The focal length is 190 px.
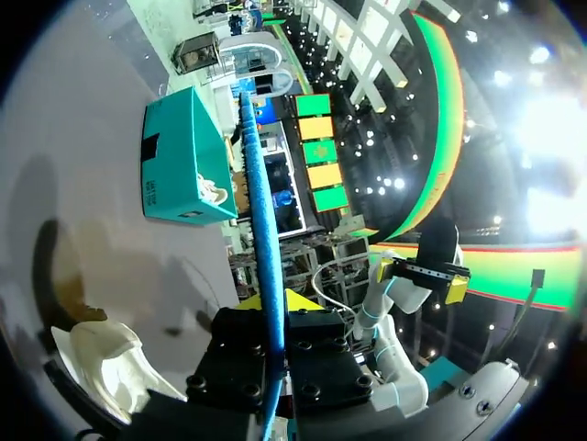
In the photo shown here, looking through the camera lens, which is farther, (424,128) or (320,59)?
(320,59)

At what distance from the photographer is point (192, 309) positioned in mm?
434

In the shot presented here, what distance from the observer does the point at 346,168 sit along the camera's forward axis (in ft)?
24.944

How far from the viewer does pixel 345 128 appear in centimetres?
716.2

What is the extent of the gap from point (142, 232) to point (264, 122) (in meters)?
7.864

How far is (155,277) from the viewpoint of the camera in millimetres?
320

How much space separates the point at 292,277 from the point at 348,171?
6.310 m

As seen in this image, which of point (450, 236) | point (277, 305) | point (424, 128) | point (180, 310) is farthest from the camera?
point (424, 128)

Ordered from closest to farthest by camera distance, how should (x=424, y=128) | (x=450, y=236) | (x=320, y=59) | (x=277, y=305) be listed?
(x=277, y=305)
(x=450, y=236)
(x=424, y=128)
(x=320, y=59)

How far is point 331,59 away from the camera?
588.6 cm

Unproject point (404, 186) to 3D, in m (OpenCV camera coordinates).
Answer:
(3.630, -1.012, 5.137)

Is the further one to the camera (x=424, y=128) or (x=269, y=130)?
(x=269, y=130)

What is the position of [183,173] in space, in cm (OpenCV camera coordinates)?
(-20.1, -9.1, 33.3)

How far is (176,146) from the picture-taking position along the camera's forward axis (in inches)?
13.16

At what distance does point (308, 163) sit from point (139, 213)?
7635mm

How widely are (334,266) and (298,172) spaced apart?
5.608 meters

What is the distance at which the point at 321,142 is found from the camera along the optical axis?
7.559 meters

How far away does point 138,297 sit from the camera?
0.814ft

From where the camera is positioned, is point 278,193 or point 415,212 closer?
point 415,212

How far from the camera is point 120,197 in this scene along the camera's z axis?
9.97 inches

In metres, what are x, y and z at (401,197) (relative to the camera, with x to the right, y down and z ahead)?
(3.636, -0.696, 5.400)

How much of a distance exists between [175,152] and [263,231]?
37.9 centimetres

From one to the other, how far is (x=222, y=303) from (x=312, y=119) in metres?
8.048
